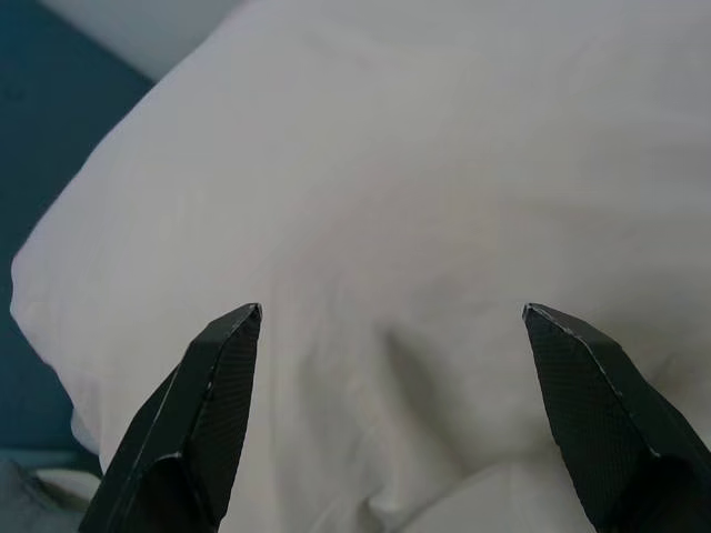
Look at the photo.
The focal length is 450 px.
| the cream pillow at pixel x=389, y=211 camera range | 16.7 centimeters. |
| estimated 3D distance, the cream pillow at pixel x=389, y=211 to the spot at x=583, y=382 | 9.8 centimeters. |
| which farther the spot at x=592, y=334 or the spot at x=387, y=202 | The spot at x=387, y=202. |
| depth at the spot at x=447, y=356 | 15.7 centimeters. |
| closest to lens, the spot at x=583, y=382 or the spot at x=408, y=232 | The spot at x=583, y=382. |
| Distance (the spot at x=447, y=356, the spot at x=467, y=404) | 1.8 centimeters. |
